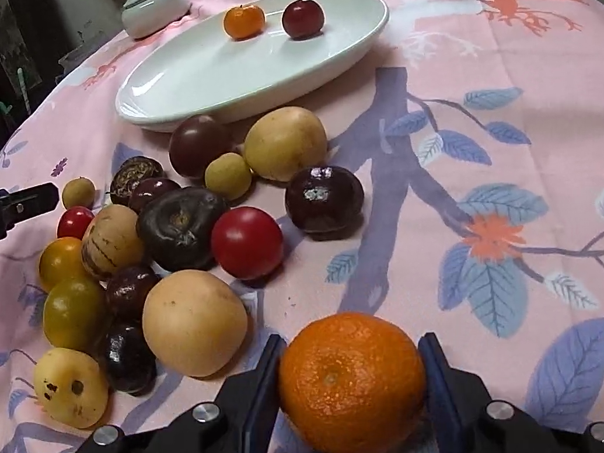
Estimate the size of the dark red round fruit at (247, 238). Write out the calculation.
True span: about 3.1 cm
Endpoints: (247, 206), (247, 279)
Span in pixels = 279 - 206 = 73 px
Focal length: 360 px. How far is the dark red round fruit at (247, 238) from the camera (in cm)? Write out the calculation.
Distance = focal length * true span / span in pixels = 360 * 3.1 / 73 = 15.3 cm
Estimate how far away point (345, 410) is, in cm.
8.3
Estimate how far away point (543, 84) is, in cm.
20.3
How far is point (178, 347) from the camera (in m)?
0.119
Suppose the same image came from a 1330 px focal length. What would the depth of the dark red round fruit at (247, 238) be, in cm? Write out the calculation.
Distance = focal length * true span / span in pixels = 1330 * 3.1 / 73 = 56.5 cm
